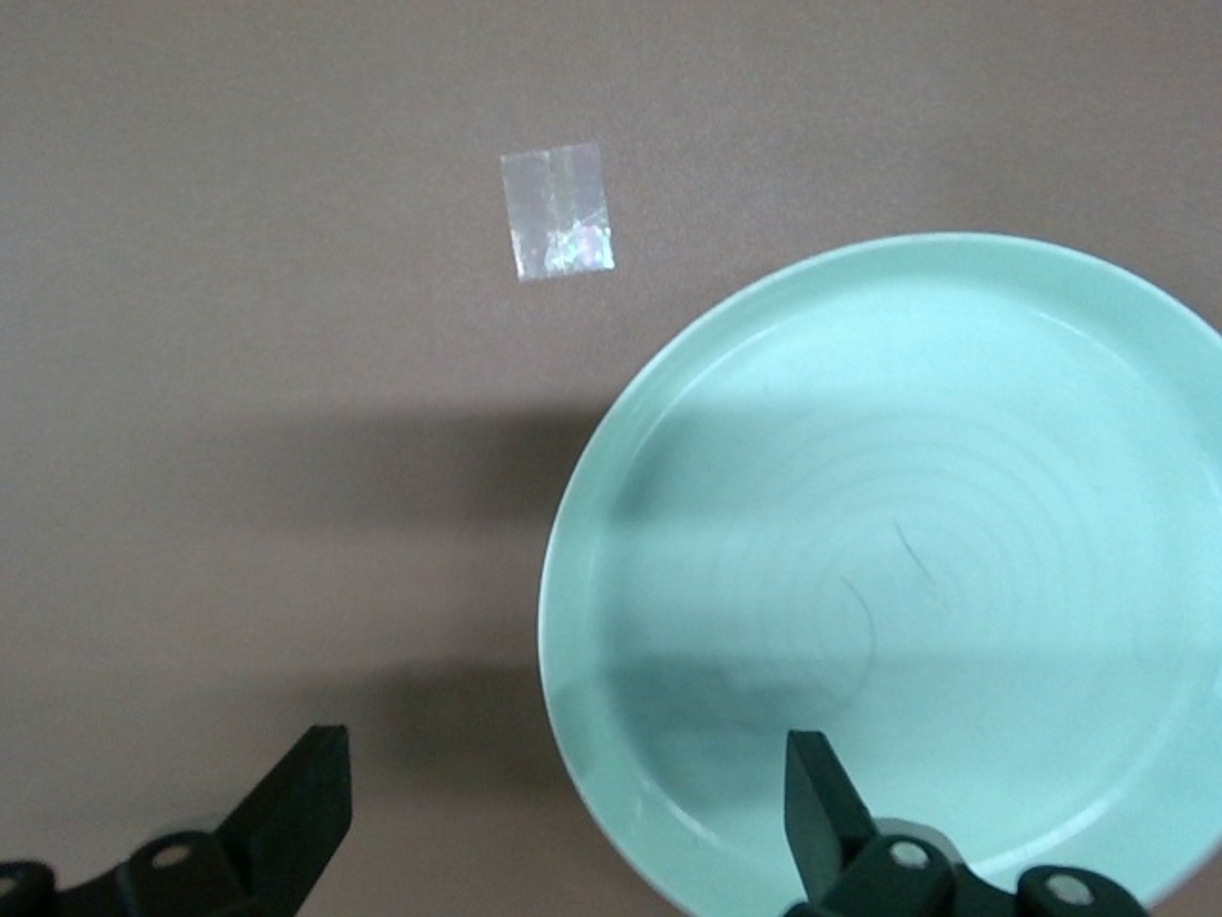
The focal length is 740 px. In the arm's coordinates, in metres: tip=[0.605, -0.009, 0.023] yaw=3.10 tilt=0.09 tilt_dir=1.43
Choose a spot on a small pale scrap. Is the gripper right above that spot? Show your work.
Small pale scrap: pixel (554, 186)
Spot straight below the gripper: (576, 703)
Error right in the image: about -0.003 m
Error up in the image: about 0.125 m
Image right, in the arm's axes = (cos(yaw), sin(yaw)) = (cos(3.10), sin(3.10)) = (-0.999, 0.042)
Image up, in the arm's axes = (-sin(yaw), cos(yaw)) = (-0.042, -0.999)
Move = error right * image right + error up * image up = -0.003 * (-0.999, 0.042) + 0.125 * (-0.042, -0.999) = (-0.002, -0.125) m
Target = tip + move = (0.605, -0.009) + (-0.002, -0.125) = (0.603, -0.134) m
Distance to move = sqrt((-0.002)^2 + (-0.125)^2) = 0.125 m
Lined up (within 0.02 m)? 0.125 >= 0.02, so no
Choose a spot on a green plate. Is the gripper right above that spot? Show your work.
Green plate: pixel (898, 511)
Spot straight below the gripper: (576, 703)
Error right in the image: about 0.081 m
Error up in the image: about 0.044 m
Image right, in the arm's axes = (cos(yaw), sin(yaw)) = (cos(3.10), sin(3.10)) = (-0.999, 0.042)
Image up, in the arm's axes = (-sin(yaw), cos(yaw)) = (-0.042, -0.999)
Move = error right * image right + error up * image up = 0.081 * (-0.999, 0.042) + 0.044 * (-0.042, -0.999) = (-0.083, -0.041) m
Target = tip + move = (0.605, -0.009) + (-0.083, -0.041) = (0.522, -0.050) m
Distance to move = sqrt((-0.083)^2 + (-0.041)^2) = 0.093 m
Lined up (within 0.02 m)? 0.093 >= 0.02, so no
